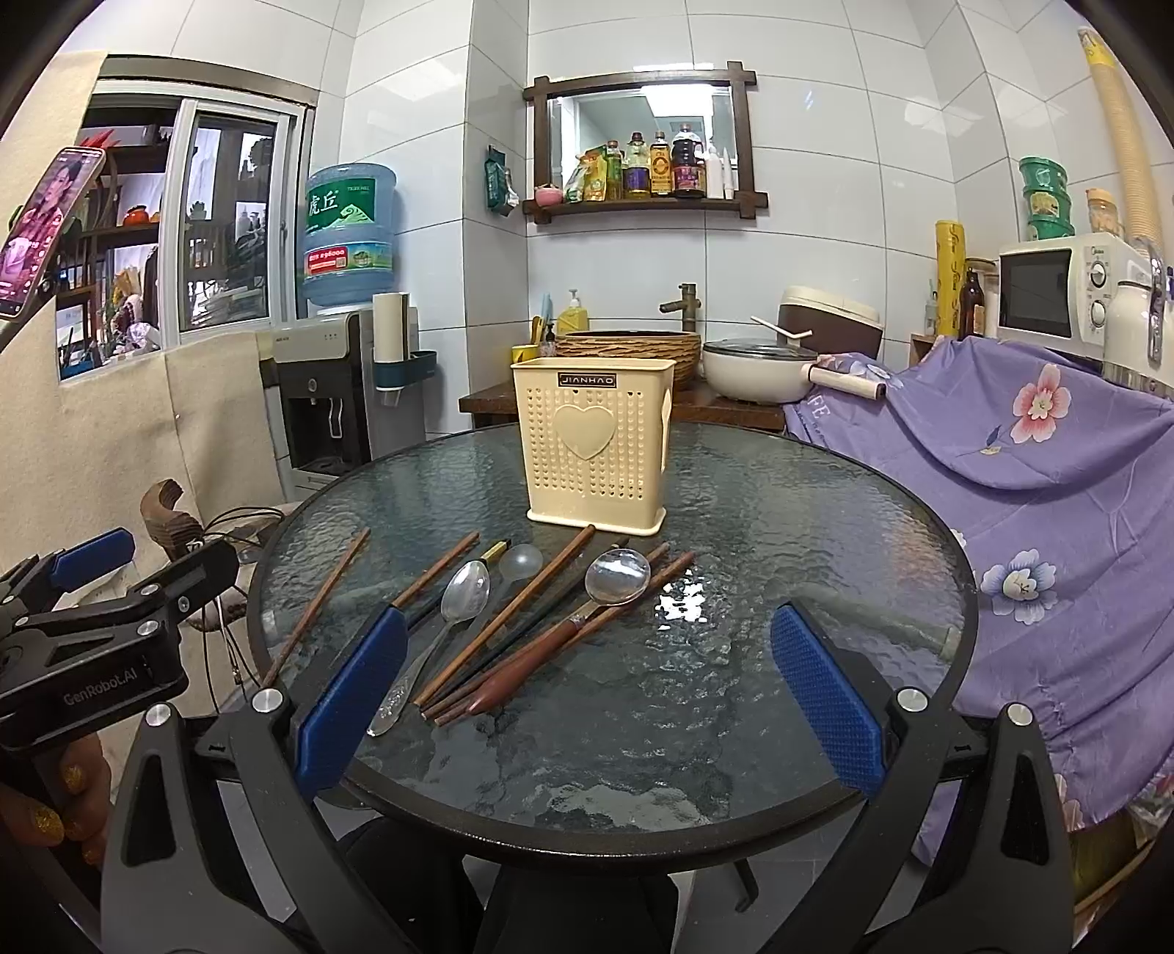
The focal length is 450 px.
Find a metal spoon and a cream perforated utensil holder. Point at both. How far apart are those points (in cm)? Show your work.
Metal spoon: at (467, 594), depth ≈ 30.8 cm
Cream perforated utensil holder: at (593, 415), depth ≈ 39.3 cm
Difference in the image plane ≈ 16.5 cm
Depth difference = 39.3 - 30.8 = 8.5 cm
Straight-line distance = sqrt(difference in the image plane^2 + depth difference^2) = sqrt(16.5^2 + 8.5^2) = 18.6 cm
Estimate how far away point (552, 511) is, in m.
0.45
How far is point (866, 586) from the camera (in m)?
0.32
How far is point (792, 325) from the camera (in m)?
1.06
